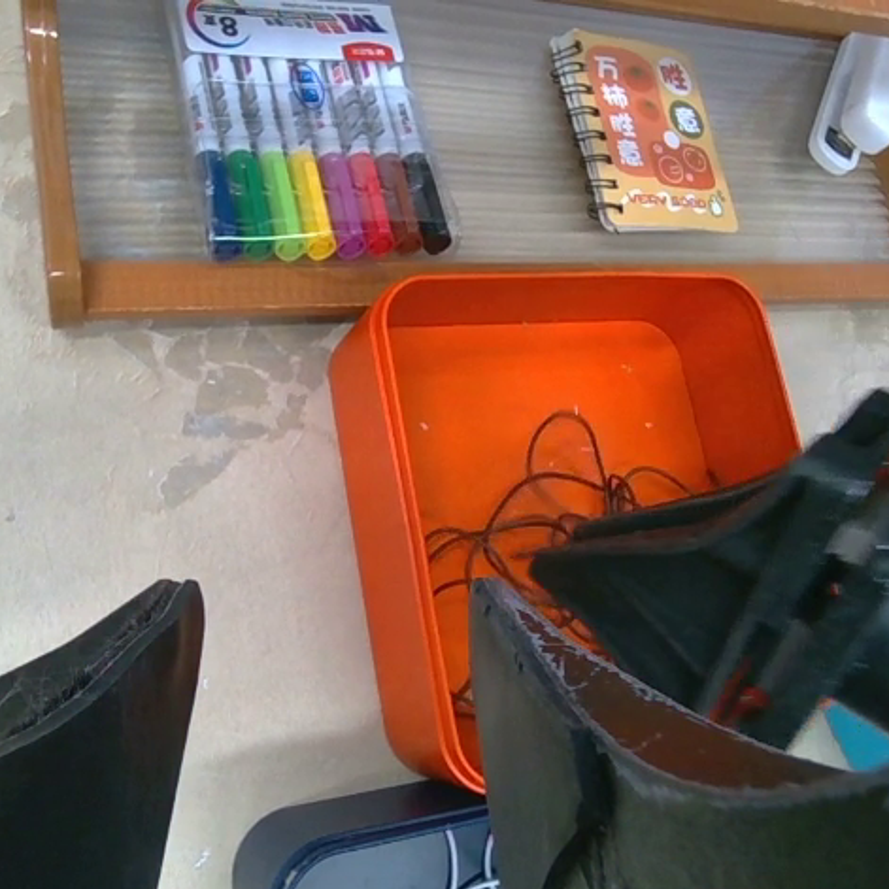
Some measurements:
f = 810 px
Operator: What distance is the small notebook from the robot's fingertips in cm?
Robot: 35.2
Operator: Quick one: lateral offset from the jaws to the pen at <293, 114> in cm? Use signs: + is right.
Robot: -2.4
Operator: In this image, is the orange tray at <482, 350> less than 39 centimeters from the tips of the fingers?
Robot: yes
Operator: Would the gripper still be short of the pen at <293, 114> after advancing 40 centimeters in the direction it points?
Robot: no
